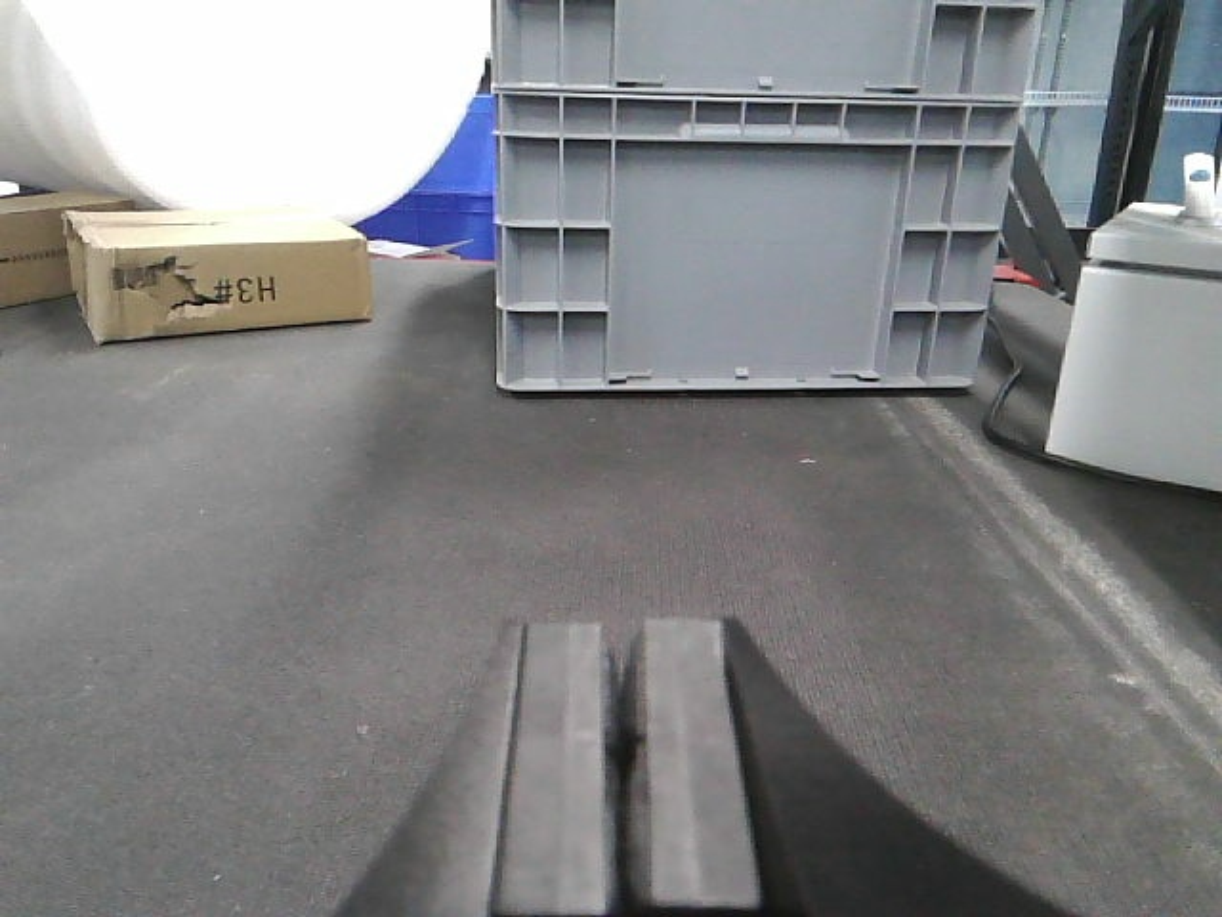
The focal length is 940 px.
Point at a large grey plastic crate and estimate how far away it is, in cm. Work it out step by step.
Position in the image: (755, 191)
Opposite edges: (501, 242), (997, 242)
Size in the image = 997 - 501 = 496 px
Actual size ≈ 38.8 cm
Distance from the camera = focal length · actual size / size in the image = 940 · 38.8 / 496 = 73.5 cm
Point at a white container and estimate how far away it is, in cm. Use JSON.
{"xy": [1146, 344], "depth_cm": 58.4}
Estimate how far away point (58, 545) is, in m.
0.51
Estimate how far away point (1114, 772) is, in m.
0.35
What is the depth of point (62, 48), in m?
1.00
